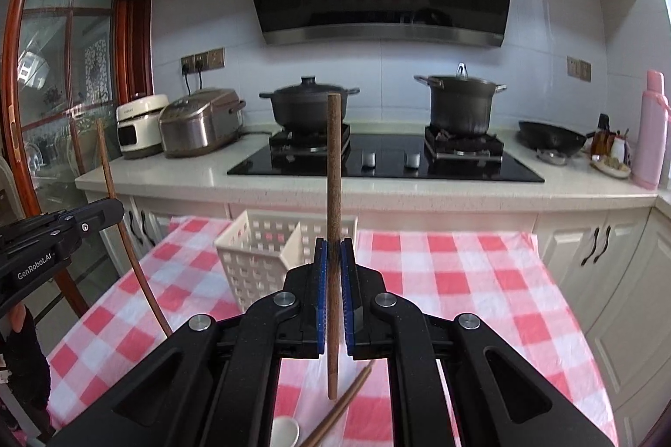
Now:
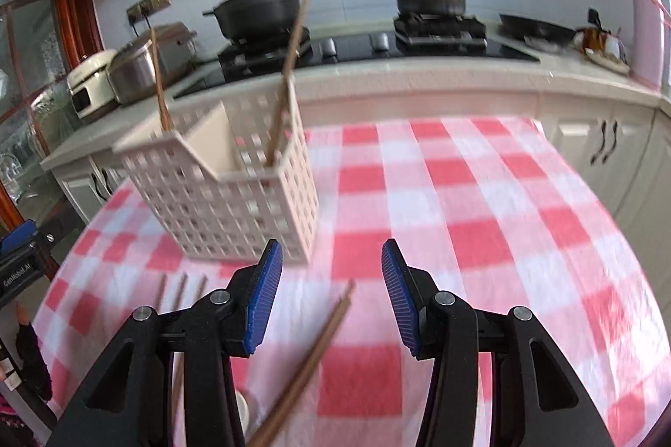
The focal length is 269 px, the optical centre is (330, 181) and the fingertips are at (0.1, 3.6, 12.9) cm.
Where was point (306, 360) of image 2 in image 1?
[338, 403]
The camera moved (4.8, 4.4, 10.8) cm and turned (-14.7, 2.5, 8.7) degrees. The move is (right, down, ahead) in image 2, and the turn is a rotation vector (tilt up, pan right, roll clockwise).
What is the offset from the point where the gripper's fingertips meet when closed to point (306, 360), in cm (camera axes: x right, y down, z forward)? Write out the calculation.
Same point in image 1: (338, 403)
Lens distortion: too large to triangulate
Depth by eye ≈ 16.5 cm
Right of the camera ≈ -1.8 cm
Down from the camera ≈ 13.1 cm
Offset = (right, down, depth) − fingertips = (-1.8, 13.1, 16.5) − (0.1, 3.6, 12.9) = (-1.9, 9.5, 3.6) cm
Would closing now pinch that exact spot? no
